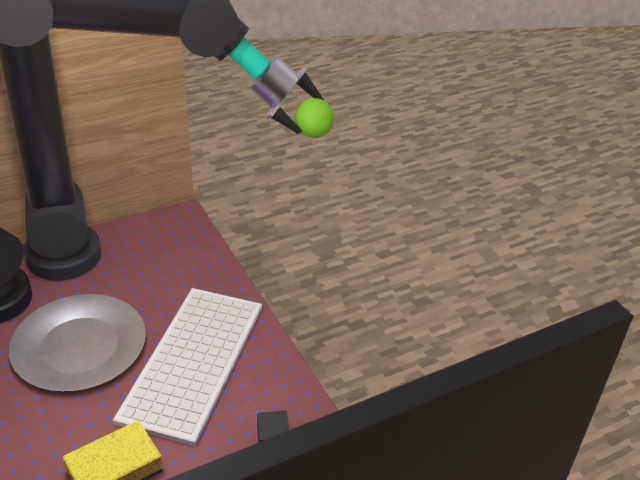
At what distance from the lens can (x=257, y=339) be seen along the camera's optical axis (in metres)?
1.329

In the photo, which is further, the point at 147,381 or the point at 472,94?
the point at 472,94

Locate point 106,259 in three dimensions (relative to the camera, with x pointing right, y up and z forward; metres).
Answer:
(-0.394, -0.036, 1.469)

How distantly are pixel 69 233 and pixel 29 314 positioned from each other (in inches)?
5.99

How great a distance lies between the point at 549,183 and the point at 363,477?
2.982 metres

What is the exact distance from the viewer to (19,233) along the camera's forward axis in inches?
60.39

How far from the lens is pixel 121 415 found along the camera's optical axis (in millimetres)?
1179

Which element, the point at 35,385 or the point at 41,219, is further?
the point at 41,219

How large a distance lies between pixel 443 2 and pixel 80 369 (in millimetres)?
3606

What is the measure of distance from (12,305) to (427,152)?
96.34 inches

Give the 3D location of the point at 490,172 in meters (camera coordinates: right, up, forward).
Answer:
(0.730, 0.289, 3.408)

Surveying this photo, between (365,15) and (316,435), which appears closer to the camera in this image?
(316,435)

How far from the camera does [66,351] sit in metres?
1.286

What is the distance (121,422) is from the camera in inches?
46.18

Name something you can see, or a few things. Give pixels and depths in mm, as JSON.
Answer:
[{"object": "sponge", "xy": [116, 457], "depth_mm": 1097}]

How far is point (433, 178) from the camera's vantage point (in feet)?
11.009

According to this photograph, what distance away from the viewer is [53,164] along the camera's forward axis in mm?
1301

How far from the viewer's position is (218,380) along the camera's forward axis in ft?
4.068
